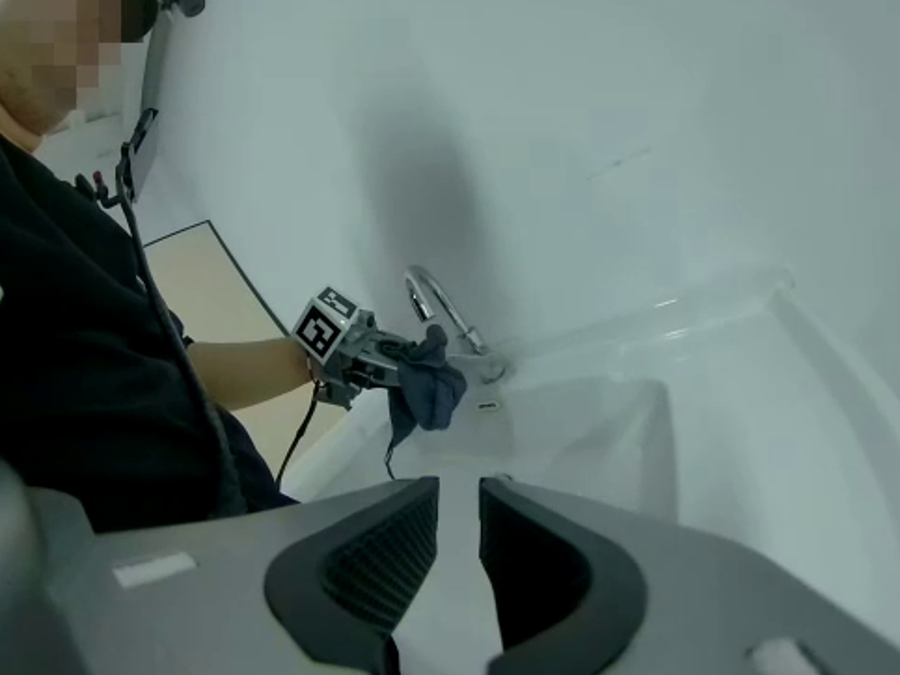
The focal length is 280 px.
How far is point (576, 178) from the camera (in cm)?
36.0
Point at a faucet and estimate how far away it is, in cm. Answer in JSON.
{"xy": [489, 371], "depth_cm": 53.2}
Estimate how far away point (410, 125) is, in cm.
42.4
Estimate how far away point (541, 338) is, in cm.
52.6
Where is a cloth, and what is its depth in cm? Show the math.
Location: (425, 398)
Edge pixels: (391, 395), (453, 409)
Span in the image = √((453 − 391)² + (409 − 395)²) = 64 px
Physical span ≈ 8.8 cm
Depth = focal length × physical span ÷ span in the image = 280 × 8.8 ÷ 64 = 38.5 cm
